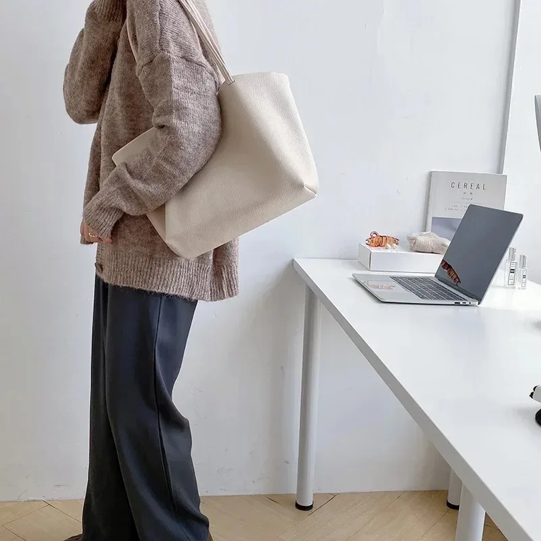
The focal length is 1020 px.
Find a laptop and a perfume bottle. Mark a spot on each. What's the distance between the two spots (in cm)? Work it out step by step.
Laptop: pixel (454, 264), depth ≈ 231.3 cm
Perfume bottle: pixel (510, 268), depth ≈ 241.8 cm
Difference across the image ≈ 15.3 cm
Depth difference = 241.8 - 231.3 = 10.5 cm
Total distance = √(difference across the image² + depth difference²) = √(15.3² + 10.5²) = 18.6 cm
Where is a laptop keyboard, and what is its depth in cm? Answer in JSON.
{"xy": [426, 288], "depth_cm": 226.7}
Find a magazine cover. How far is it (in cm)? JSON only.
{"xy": [461, 197], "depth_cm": 267.0}
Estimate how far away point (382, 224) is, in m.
2.698
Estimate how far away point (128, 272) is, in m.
2.027
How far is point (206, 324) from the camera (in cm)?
267.1
